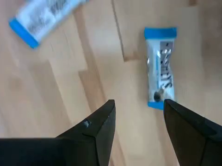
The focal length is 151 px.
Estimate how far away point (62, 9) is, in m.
0.151
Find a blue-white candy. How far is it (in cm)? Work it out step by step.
Pixel: (161, 69)
Edges: (160, 28), (160, 109)
Size in the image = 109 - 28 = 81 px
Real size: about 8.9 cm
Distance from the camera = focal length * real size / size in the image = 151 * 8.9 / 81 = 16.6 cm
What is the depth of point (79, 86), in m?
0.183
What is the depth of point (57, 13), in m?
0.152
